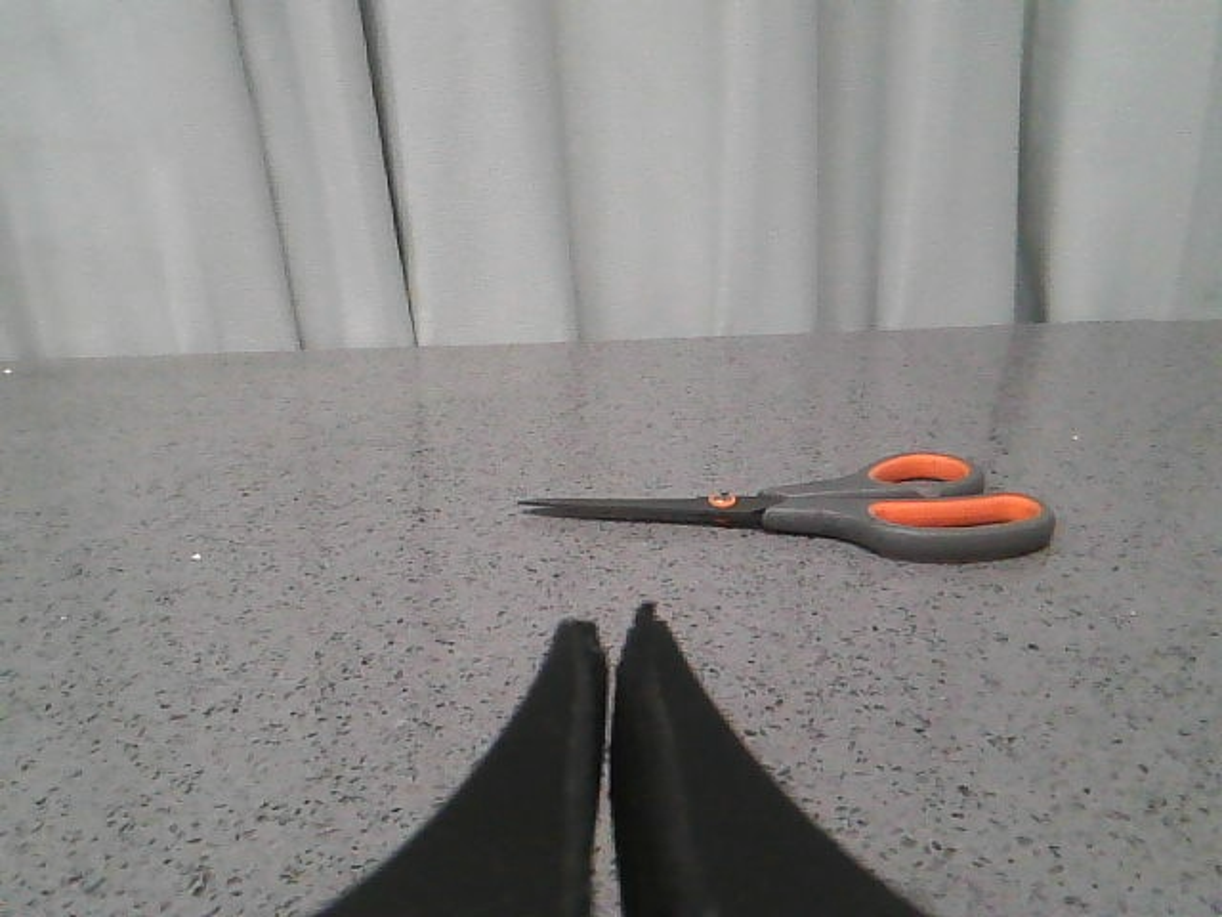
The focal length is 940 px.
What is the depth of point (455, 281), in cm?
59.5
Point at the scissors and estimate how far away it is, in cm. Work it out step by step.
Position in the image: (913, 505)
Edge pixels: (529, 507), (1047, 507)
Apparent span = 1047 − 529 = 518 px
True span ≈ 20.1 cm
Depth = focal length × true span ÷ apparent span = 940 × 20.1 ÷ 518 = 36.5 cm
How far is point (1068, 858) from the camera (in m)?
0.21
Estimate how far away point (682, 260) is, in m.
0.62
